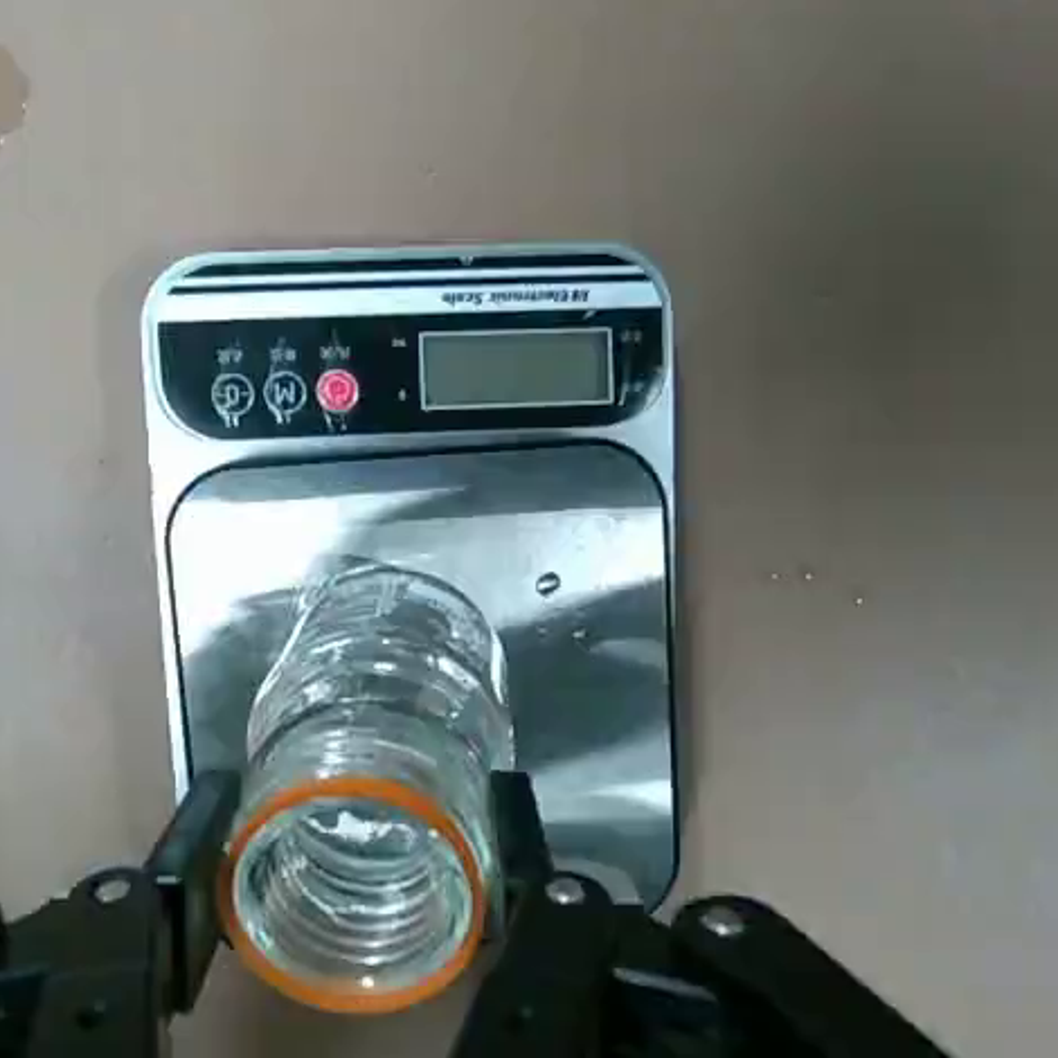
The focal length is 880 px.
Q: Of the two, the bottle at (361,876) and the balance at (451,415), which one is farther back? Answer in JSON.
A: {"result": "balance"}
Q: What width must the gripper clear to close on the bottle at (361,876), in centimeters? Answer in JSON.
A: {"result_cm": 4.0}
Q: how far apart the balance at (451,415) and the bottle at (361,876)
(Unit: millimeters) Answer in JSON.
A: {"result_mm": 136}
